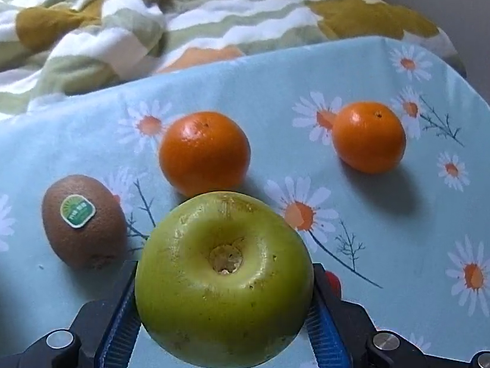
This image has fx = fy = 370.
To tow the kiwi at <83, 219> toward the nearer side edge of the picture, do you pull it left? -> yes
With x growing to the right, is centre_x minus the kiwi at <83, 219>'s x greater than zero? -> yes
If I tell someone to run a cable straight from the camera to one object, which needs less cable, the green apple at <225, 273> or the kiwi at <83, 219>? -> the green apple
